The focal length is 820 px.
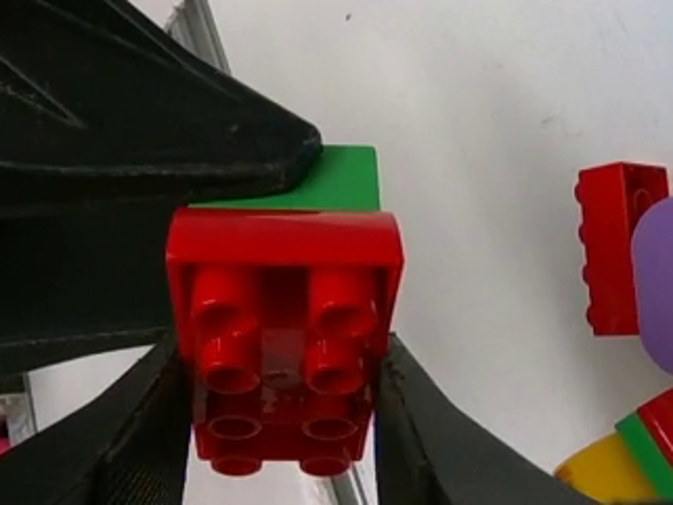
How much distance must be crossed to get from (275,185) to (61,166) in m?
0.033

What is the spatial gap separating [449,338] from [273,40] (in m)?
0.239

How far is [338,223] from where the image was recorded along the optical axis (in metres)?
0.124

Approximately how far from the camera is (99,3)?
5.64 inches

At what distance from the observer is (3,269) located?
0.531 feet

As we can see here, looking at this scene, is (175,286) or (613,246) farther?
(613,246)

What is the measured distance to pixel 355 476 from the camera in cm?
47.5

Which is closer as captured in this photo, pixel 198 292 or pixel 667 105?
pixel 198 292

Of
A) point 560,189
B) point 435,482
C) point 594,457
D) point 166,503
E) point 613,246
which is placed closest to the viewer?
point 435,482

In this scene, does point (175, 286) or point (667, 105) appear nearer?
point (175, 286)

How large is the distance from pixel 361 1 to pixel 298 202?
35.8 centimetres

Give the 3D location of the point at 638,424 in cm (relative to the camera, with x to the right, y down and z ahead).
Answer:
(9.6, 5.5, 26.2)

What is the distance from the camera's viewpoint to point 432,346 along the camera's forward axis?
1.387ft

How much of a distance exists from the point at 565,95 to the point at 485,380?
137mm

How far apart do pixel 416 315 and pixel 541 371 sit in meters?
0.084

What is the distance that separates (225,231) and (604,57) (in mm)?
265

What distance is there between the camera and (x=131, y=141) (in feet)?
0.427

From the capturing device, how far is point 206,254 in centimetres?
12.1

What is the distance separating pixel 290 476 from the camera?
0.515m

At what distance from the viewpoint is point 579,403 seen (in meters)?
0.353

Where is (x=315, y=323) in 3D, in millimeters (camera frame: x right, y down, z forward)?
(-3, 11, 123)

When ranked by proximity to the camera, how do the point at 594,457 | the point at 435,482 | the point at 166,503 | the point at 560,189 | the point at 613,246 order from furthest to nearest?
1. the point at 560,189
2. the point at 613,246
3. the point at 594,457
4. the point at 166,503
5. the point at 435,482

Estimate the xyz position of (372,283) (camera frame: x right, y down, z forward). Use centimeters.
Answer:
(0.5, 0.5, 12.4)
